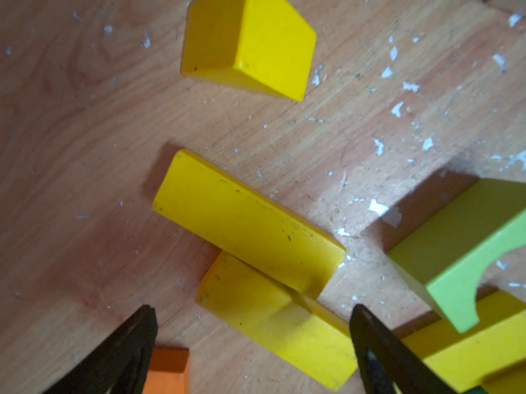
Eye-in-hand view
<question>gap between jaw tips and the orange block seen at [168, 368]? [cm] Return JSON.</question>
<answer>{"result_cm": 6.4}</answer>
<question>how much further does the gripper need to advance to be level with the green arch seen at [478, 245]
[cm] Return JSON.</question>
<answer>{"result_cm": 0.7}</answer>
<question>Is the green arch seen at [478, 245] located at the right of the gripper, in this picture? Return JSON.</question>
<answer>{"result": true}</answer>
<question>Per the end effector's camera, does it need to go up or down to point at the green arch seen at [478, 245]? Return JSON.</question>
<answer>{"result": "up"}</answer>
